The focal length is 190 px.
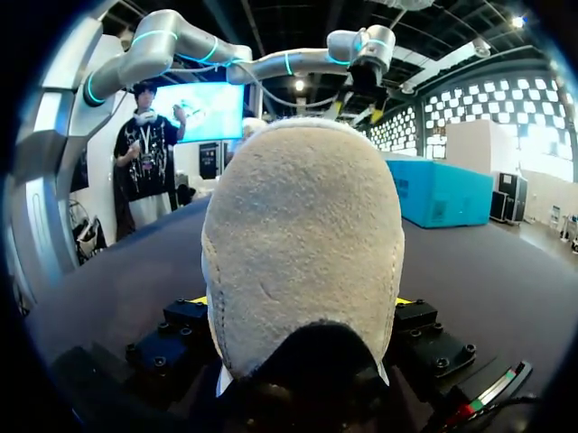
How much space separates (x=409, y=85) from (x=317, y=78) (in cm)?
292.0

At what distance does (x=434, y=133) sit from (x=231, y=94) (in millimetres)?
5965

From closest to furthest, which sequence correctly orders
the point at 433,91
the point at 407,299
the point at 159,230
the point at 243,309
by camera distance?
1. the point at 243,309
2. the point at 407,299
3. the point at 159,230
4. the point at 433,91

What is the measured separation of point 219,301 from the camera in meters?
0.050

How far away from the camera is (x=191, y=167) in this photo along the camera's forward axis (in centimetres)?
371.3

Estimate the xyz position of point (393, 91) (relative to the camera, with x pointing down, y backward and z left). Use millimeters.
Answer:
(-4324, -4669, -3039)

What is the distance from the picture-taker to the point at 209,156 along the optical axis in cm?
393.4

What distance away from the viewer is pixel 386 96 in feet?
1.221

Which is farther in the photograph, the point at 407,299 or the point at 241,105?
the point at 241,105

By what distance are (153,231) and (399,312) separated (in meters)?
0.436

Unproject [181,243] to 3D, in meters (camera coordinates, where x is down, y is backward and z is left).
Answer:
(0.036, -0.273, 0.201)

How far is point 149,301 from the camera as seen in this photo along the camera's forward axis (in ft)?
0.427

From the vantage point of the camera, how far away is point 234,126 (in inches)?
63.44

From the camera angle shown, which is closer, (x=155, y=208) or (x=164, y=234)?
(x=164, y=234)

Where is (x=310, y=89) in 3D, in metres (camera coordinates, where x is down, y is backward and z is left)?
(-4.553, -5.404, -0.296)

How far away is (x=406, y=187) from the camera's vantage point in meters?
0.401

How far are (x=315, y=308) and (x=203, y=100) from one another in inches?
81.95

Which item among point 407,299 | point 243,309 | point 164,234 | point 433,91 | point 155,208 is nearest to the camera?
point 243,309

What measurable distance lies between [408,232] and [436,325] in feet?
1.000

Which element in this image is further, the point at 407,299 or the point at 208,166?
the point at 208,166

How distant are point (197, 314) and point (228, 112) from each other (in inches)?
77.50

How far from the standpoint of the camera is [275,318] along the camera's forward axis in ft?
0.155

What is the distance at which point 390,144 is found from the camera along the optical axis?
611.7 cm
